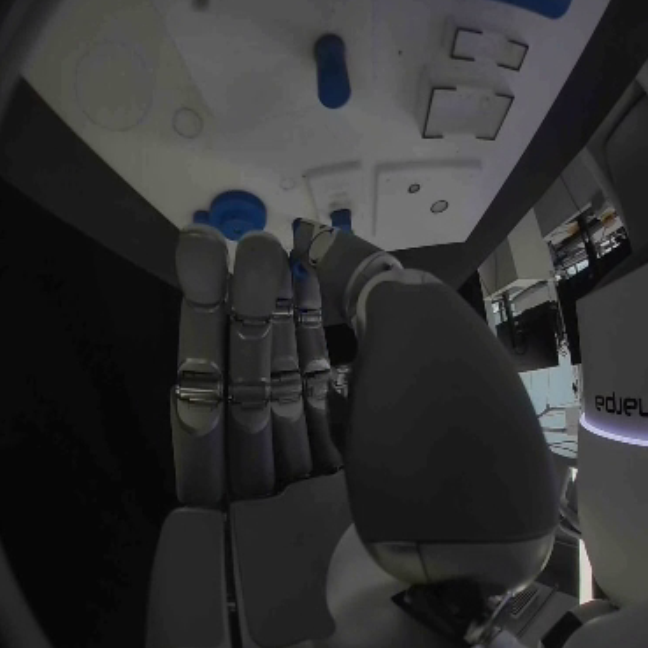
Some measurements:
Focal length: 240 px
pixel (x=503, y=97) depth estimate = 107 millimeters
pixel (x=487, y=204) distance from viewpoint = 247 millimeters
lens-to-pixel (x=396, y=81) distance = 128 millimeters
